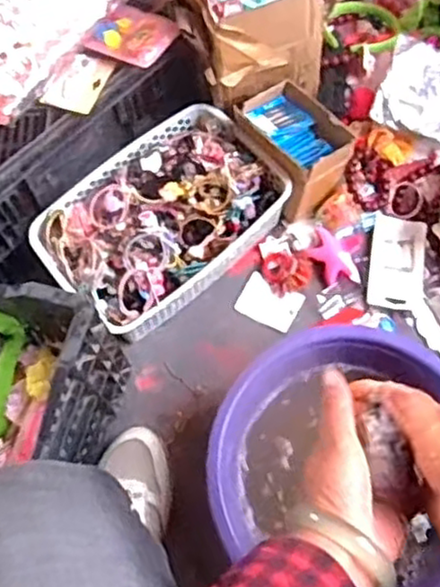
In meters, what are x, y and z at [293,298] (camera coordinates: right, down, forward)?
(0.096, 0.003, 0.912)

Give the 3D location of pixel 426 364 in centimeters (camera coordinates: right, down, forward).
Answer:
(22.5, 7.4, 76.6)

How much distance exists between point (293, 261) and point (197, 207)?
148mm

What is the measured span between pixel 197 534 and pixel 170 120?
51.4 cm

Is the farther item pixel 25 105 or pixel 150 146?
pixel 150 146

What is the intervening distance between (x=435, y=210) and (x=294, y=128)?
228 mm

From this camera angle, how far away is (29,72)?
0.77 m

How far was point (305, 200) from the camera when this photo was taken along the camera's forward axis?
93.1 centimetres

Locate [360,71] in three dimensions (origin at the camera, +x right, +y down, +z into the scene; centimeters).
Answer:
(20.7, -32.8, 98.9)

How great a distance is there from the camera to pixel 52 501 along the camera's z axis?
0.39 metres

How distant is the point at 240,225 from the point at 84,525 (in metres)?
0.52

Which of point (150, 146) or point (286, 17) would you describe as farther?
point (150, 146)

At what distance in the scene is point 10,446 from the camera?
2.390 feet

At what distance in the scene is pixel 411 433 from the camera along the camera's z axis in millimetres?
480

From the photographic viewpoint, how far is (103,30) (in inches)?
32.84

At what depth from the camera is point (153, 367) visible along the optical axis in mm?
894

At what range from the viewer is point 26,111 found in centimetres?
80.6

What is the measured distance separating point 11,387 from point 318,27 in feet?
1.77

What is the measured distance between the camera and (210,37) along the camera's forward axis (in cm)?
78.6

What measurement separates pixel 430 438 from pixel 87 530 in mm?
223
